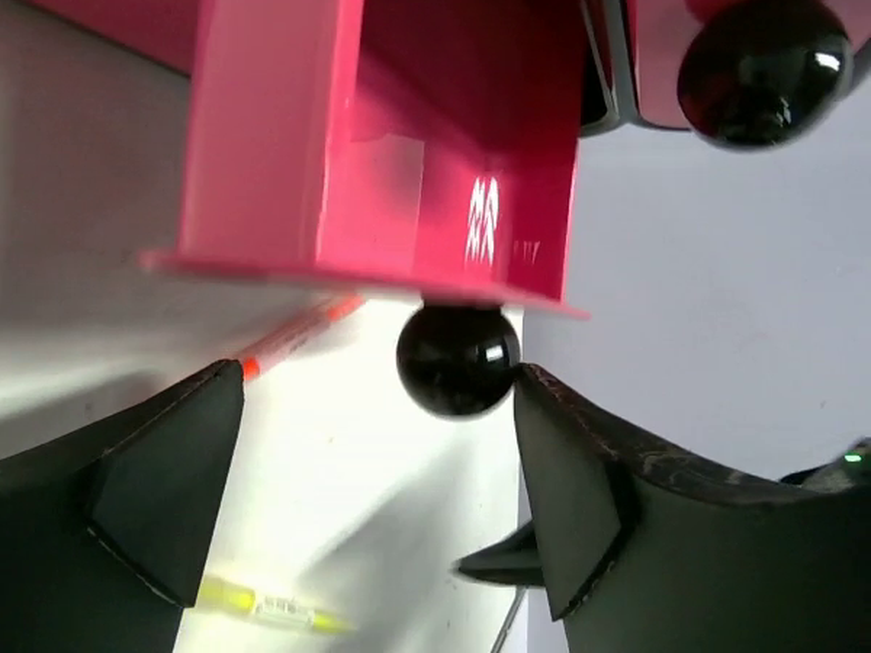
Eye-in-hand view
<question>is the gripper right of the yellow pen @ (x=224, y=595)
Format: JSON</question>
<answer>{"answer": true}</answer>
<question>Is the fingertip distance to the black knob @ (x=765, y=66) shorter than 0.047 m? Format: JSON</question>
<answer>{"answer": false}</answer>
